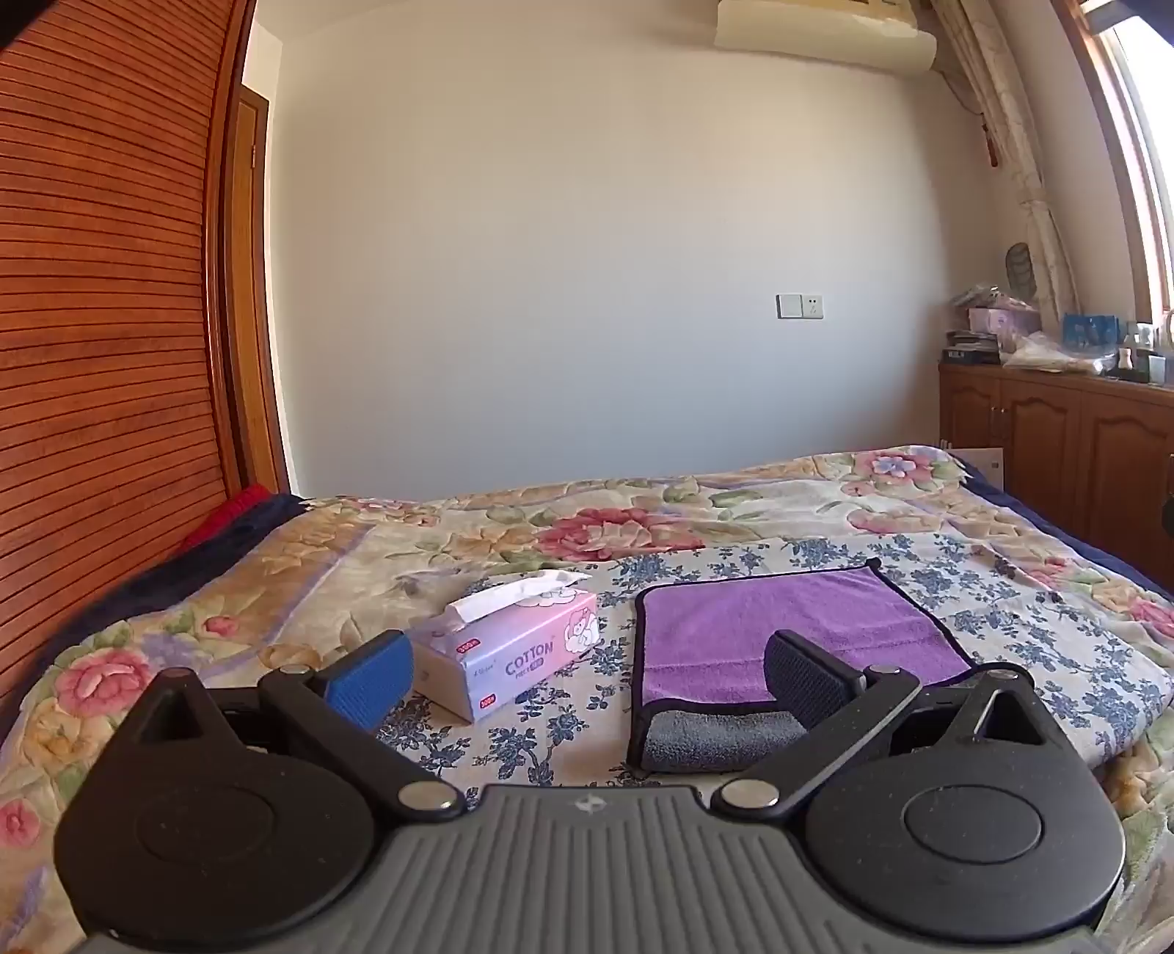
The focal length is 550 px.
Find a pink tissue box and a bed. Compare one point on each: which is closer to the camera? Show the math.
Pink tissue box: pixel (513, 652), depth ≈ 40.4 cm
Bed: pixel (308, 565), depth ≈ 71.5 cm
Depths: 40.4 < 71.5
Closer to the camera: pink tissue box
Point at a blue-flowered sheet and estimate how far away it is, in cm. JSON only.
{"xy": [976, 579], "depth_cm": 51.6}
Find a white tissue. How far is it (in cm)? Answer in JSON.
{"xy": [513, 591], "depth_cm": 41.4}
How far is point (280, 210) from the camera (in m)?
1.61
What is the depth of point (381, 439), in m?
1.85
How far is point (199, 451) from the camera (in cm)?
78.2
